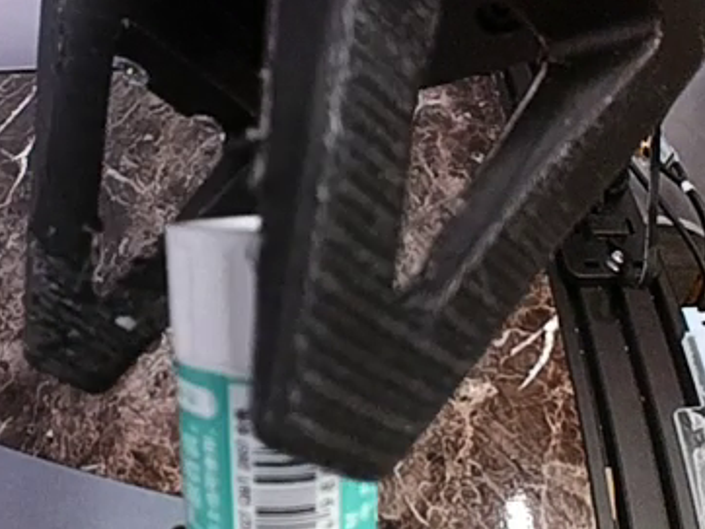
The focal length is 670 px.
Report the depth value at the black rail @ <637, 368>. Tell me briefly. 37.3 cm from the camera.
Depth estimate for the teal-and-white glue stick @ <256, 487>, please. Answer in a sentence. Its depth is about 6.6 cm.
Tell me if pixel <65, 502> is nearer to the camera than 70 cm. Yes
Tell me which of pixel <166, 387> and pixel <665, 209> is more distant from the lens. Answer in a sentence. Pixel <665, 209> lies farther out.
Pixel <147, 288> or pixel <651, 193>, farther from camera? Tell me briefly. Pixel <651, 193>.
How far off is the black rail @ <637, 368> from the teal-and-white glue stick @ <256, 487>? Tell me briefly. Looks like 35.9 cm.
